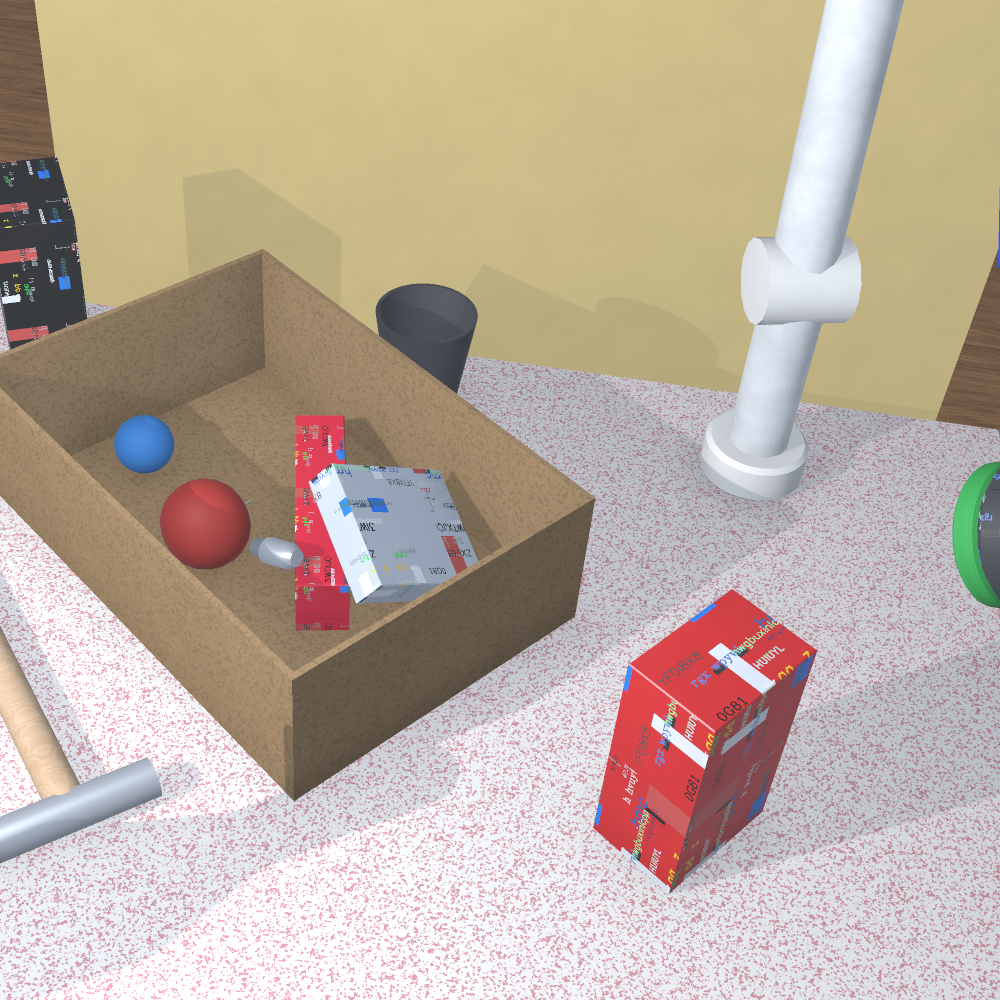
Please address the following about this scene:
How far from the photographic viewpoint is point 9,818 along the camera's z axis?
0.904 metres

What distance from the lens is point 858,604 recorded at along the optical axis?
1138mm

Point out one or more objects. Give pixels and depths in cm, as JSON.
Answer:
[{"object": "cup", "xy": [429, 323], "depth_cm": 127.2}]

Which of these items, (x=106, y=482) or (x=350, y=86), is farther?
(x=350, y=86)

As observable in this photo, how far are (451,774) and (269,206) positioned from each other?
730 millimetres

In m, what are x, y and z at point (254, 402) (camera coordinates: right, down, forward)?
(-0.207, -0.082, 1.250)

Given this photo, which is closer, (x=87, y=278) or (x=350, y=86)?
(x=350, y=86)

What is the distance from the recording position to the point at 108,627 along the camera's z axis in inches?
41.64

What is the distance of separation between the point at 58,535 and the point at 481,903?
41.7 centimetres

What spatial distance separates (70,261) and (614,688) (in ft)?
1.795

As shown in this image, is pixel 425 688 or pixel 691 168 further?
pixel 691 168

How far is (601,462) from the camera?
4.054ft

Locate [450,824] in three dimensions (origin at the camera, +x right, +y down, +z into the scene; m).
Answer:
(-0.032, 0.209, 0.959)

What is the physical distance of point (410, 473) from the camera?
3.581 ft

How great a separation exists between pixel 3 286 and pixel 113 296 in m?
0.427

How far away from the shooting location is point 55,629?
3.452 feet

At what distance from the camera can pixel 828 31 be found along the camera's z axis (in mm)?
985

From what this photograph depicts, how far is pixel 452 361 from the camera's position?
122.0 centimetres
